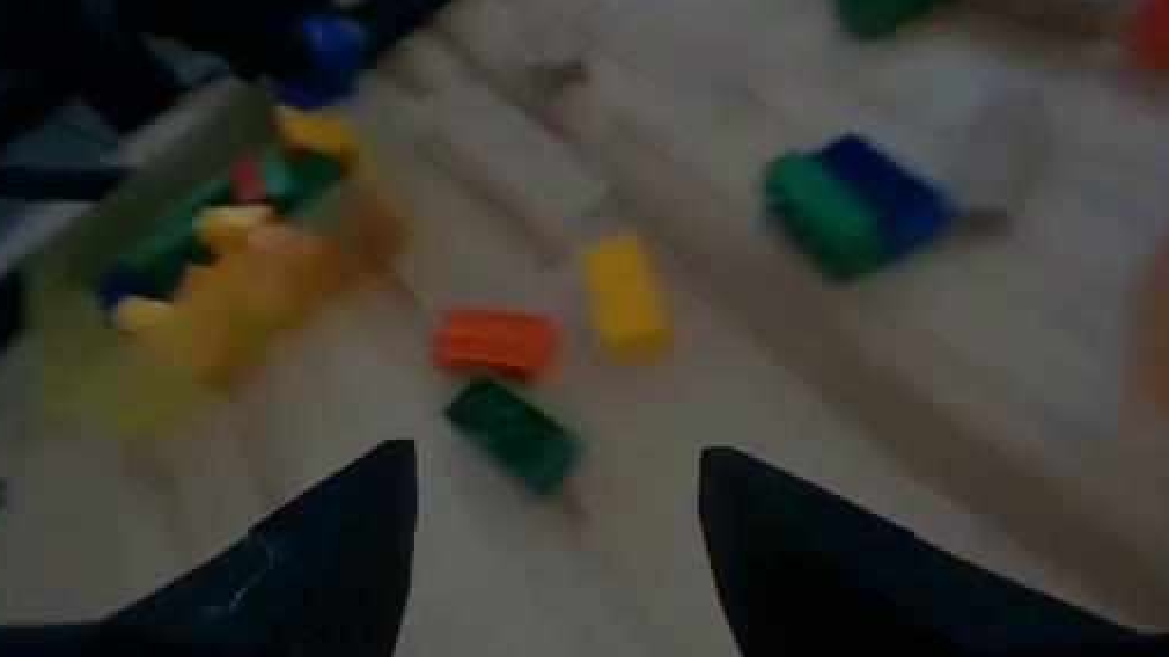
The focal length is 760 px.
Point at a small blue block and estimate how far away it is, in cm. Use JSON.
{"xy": [908, 202], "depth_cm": 33.2}
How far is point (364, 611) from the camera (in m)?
0.080
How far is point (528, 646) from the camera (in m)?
0.314
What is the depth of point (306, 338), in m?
0.483
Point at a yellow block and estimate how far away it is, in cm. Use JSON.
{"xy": [630, 318], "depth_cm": 36.3}
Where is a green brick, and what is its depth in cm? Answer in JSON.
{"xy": [820, 211], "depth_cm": 33.9}
